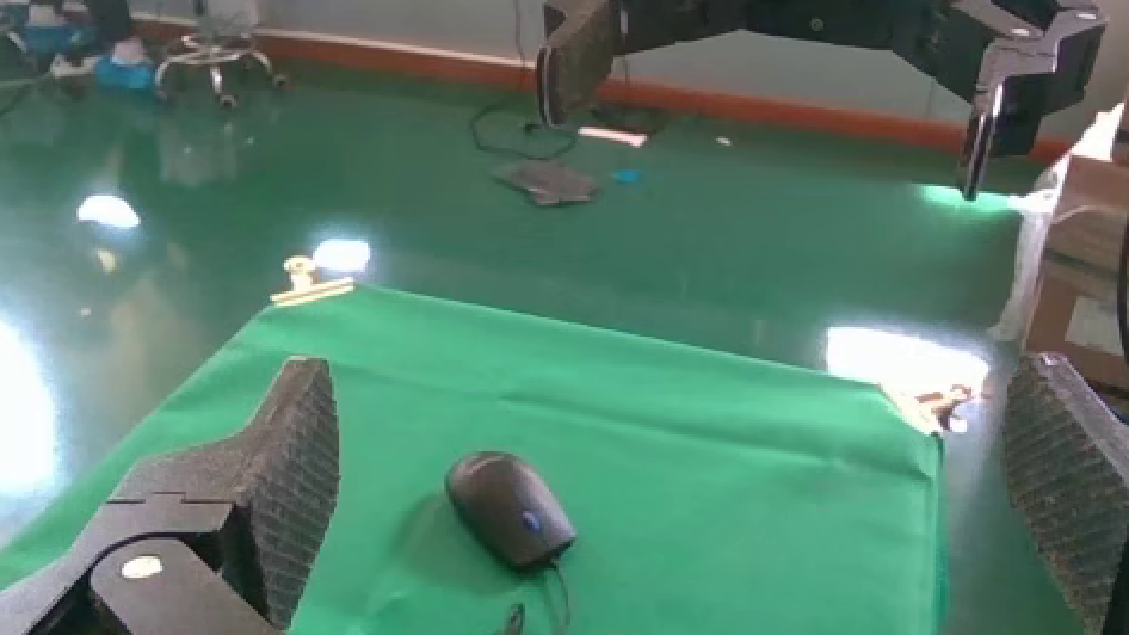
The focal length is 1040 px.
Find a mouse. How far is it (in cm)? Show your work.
Pixel: (504, 500)
Edges: (475, 535), (542, 482)
Span in the image = √((542 − 475)² + (535 − 482)²) = 85 px
Real span ≈ 5.7 cm
Distance from the camera = focal length × real span ÷ span in the image = 1040 × 5.7 ÷ 85 = 69.7 cm
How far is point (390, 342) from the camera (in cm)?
90.2
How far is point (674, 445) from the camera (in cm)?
80.4
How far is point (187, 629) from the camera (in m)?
0.10
